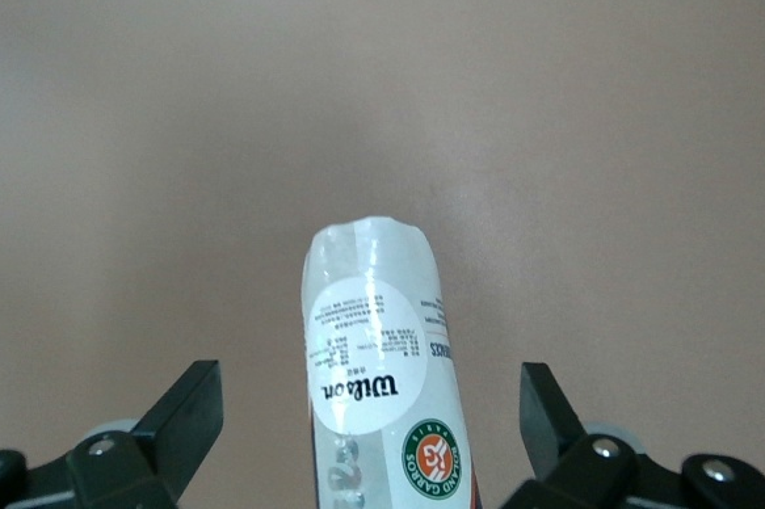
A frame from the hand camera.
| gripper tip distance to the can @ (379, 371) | 5.2 centimetres |
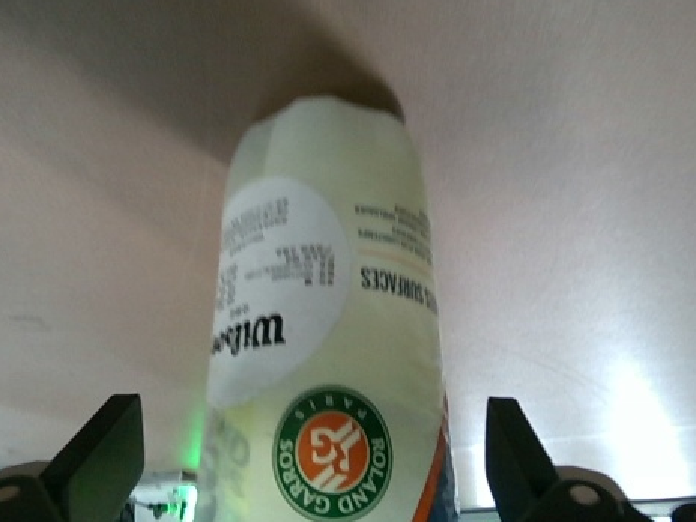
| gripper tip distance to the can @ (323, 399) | 2.4 centimetres |
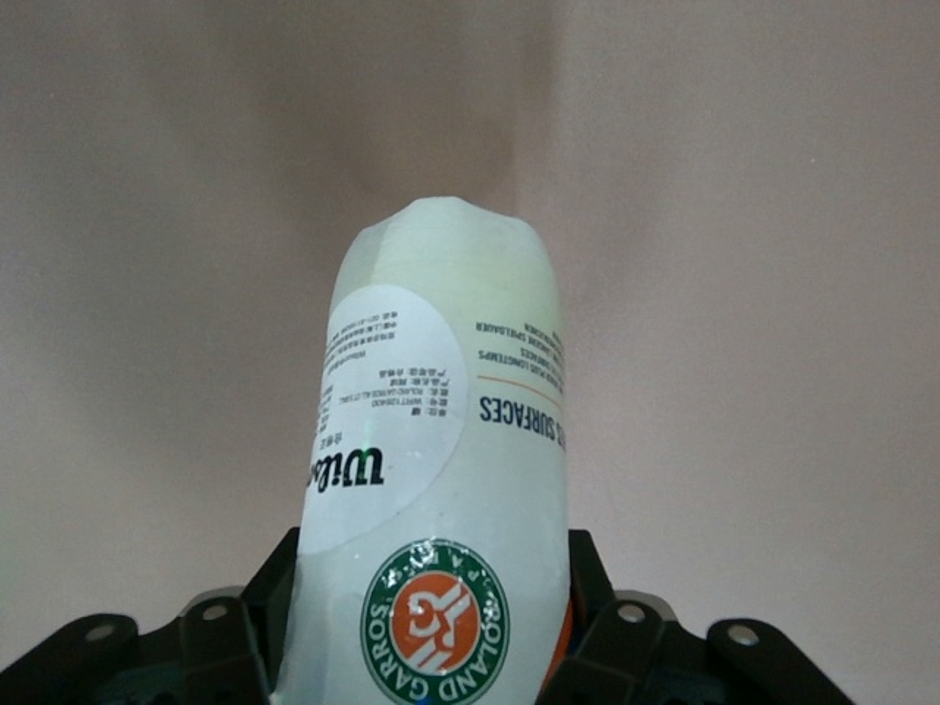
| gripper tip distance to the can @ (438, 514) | 5.7 centimetres |
